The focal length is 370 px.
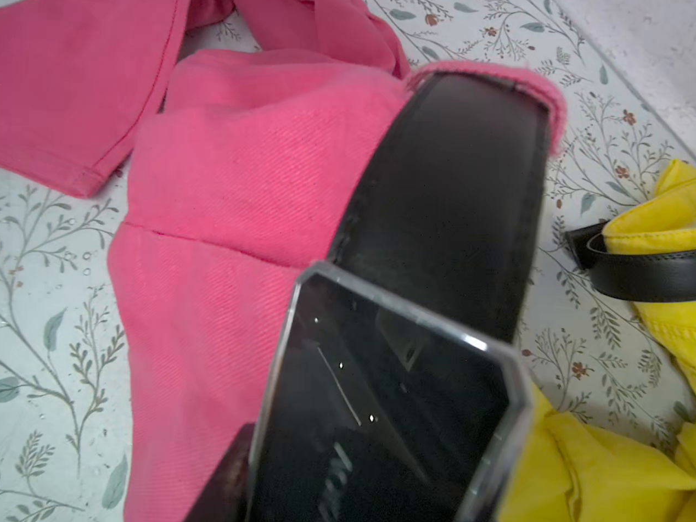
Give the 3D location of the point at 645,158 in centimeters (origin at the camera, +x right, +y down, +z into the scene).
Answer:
(33.9, -11.0, 42.1)

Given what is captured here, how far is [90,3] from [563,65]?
0.502m

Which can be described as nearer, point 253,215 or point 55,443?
point 253,215

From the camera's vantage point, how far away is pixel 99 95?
30.1cm

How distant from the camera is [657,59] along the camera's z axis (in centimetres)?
44.7

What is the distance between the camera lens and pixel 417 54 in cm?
39.4

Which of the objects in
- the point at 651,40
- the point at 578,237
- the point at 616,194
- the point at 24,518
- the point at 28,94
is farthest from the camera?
the point at 651,40

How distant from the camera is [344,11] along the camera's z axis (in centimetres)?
28.5

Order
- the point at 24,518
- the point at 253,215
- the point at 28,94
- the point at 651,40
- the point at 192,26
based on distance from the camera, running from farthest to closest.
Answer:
1. the point at 651,40
2. the point at 192,26
3. the point at 28,94
4. the point at 24,518
5. the point at 253,215

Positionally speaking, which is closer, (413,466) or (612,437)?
(413,466)

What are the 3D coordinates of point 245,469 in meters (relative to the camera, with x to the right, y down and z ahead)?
(-0.021, 0.039, 0.077)

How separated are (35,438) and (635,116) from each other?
0.639 m

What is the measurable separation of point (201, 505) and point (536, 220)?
0.276 ft

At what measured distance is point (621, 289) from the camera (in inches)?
11.80

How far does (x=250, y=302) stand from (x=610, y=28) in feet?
1.898

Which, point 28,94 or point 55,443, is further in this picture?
point 28,94

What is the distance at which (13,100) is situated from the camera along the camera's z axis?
0.937 ft

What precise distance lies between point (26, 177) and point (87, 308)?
11.1 centimetres

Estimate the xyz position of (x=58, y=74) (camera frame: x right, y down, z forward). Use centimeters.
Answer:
(-24.4, -14.6, 29.7)

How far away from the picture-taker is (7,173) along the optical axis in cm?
28.0

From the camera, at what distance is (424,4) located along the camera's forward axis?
1.361ft

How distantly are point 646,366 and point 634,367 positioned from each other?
0.014 meters

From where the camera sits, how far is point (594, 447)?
0.952ft
